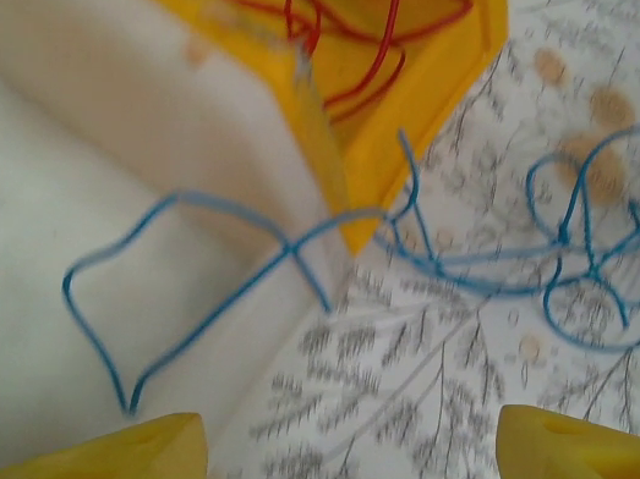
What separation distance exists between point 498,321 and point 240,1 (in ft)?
0.55

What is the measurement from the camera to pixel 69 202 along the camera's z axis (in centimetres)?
16.0

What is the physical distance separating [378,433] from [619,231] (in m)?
0.15

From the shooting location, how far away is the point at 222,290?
0.529 feet

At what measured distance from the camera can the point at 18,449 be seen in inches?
5.28

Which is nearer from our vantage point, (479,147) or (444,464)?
(444,464)

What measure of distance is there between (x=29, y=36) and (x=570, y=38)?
9.57 inches

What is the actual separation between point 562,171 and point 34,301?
0.22 meters

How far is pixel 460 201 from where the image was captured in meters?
0.20

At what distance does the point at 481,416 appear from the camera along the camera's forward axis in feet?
0.56

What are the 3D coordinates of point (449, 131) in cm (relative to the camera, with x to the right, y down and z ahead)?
(5.7, -4.7, 20.8)

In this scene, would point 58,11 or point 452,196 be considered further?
point 452,196

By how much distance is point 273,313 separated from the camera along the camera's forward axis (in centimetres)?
12.9

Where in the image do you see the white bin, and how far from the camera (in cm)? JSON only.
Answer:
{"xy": [54, 148], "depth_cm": 16.4}

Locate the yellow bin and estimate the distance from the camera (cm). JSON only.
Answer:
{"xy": [447, 75], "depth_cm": 16.7}

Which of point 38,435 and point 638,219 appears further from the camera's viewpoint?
point 638,219

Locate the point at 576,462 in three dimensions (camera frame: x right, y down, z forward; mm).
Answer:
(37, 32, 65)

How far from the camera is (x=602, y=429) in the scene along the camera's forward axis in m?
0.07

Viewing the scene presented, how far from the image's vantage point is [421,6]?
0.19 m
